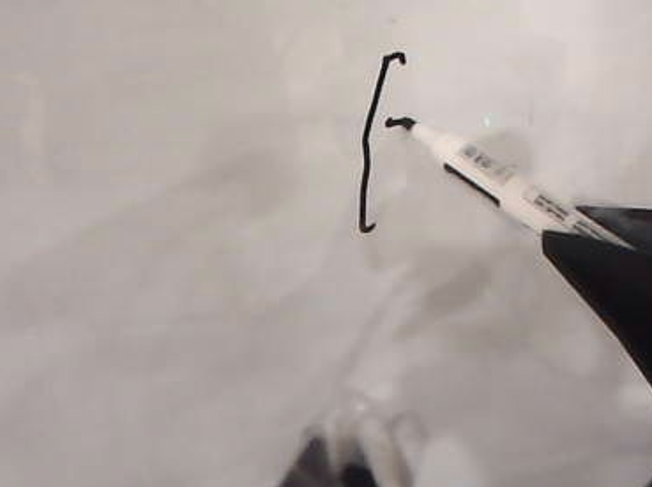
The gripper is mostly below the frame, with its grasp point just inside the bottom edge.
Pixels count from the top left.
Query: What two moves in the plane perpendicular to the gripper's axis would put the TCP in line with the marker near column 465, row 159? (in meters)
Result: Right: 0.029 m, then down: 0.073 m
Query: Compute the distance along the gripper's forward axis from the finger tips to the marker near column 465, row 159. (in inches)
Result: About 7.8 in
